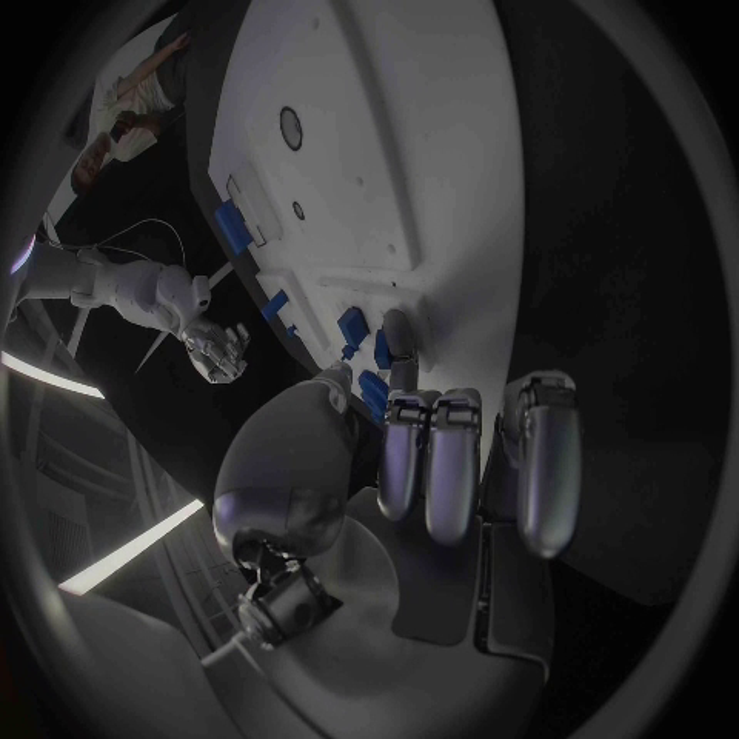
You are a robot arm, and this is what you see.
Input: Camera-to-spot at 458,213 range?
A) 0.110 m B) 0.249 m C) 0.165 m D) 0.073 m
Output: D
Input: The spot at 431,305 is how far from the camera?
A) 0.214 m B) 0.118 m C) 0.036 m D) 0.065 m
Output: B
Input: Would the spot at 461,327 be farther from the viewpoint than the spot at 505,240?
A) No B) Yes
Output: B
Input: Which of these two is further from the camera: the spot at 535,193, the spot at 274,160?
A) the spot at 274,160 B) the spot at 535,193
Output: A
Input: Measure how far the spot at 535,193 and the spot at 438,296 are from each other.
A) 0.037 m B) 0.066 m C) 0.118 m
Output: B
